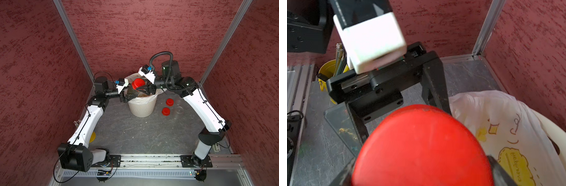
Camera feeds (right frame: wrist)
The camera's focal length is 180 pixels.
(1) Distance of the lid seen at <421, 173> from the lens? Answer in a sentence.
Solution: The camera sees the lid seen at <421, 173> at a depth of 7.3 centimetres.
